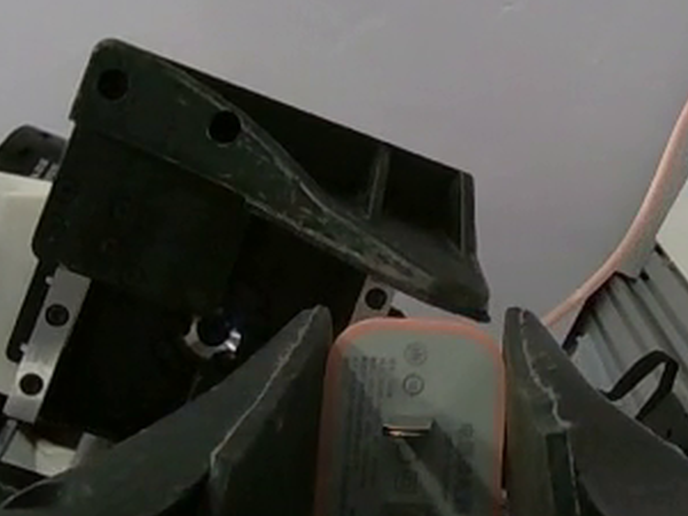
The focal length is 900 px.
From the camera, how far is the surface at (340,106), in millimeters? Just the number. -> 813
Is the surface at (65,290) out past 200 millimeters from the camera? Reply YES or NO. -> YES
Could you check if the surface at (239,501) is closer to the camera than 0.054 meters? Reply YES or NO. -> NO
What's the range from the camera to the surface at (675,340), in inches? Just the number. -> 27.5
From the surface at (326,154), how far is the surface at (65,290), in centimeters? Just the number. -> 8.0
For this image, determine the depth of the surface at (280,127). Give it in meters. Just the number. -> 0.239
